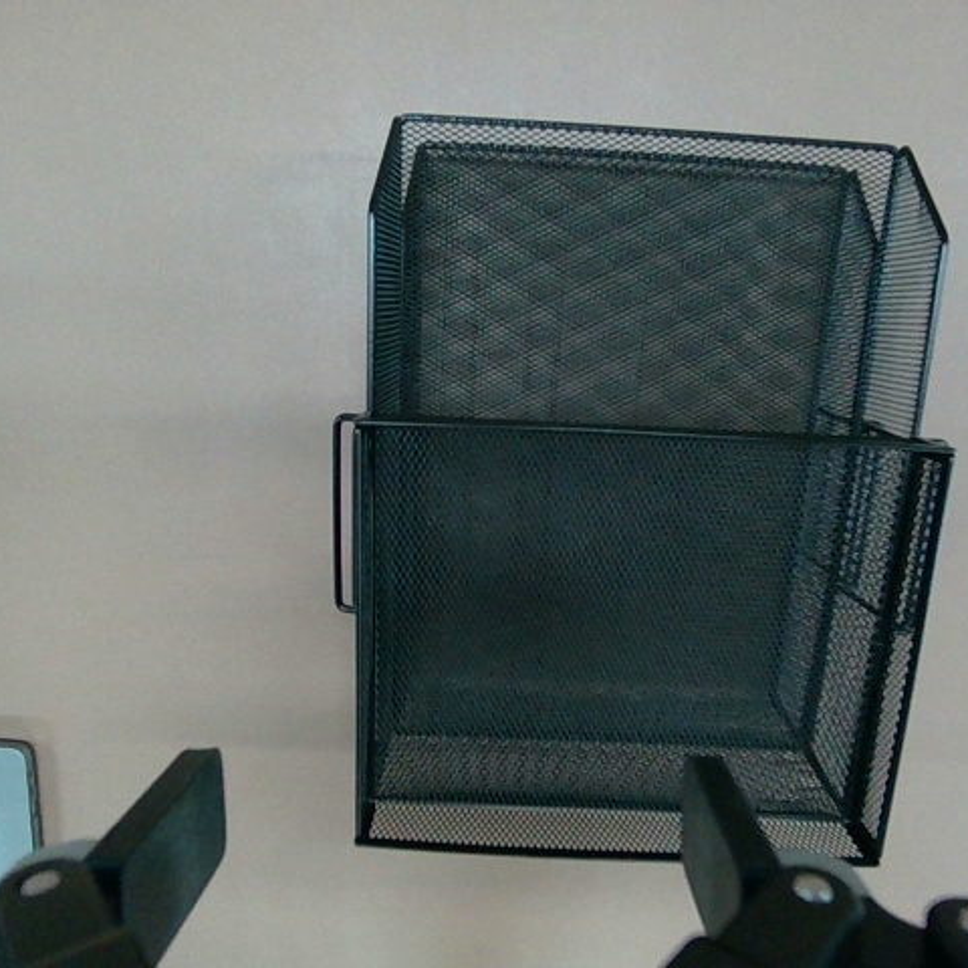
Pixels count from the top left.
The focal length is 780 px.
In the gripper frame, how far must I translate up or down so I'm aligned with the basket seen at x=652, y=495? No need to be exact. Up by 0.02 meters.
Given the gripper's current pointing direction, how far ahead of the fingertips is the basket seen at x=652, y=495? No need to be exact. Approx. 0.31 meters.
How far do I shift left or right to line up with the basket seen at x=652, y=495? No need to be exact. Right by 0.10 meters.
